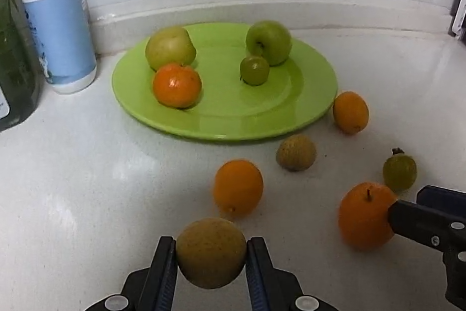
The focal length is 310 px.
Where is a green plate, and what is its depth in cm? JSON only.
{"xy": [295, 113], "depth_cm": 24.3}
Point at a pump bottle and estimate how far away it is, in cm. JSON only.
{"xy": [58, 13], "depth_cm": 23.1}
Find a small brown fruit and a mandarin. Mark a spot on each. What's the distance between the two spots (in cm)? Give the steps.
Small brown fruit: pixel (211, 252), depth: about 10.6 cm
Mandarin: pixel (177, 84), depth: about 24.0 cm
Gap in the image plane: about 10.0 cm
Depth gap = 24.0 - 10.6 = 13.4 cm
Total distance = sqrt(gap in the image plane^2 + depth gap^2) = sqrt(10.0^2 + 13.4^2) = 16.7 cm
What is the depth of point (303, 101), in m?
0.259
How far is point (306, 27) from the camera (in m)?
0.411
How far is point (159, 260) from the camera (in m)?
0.100
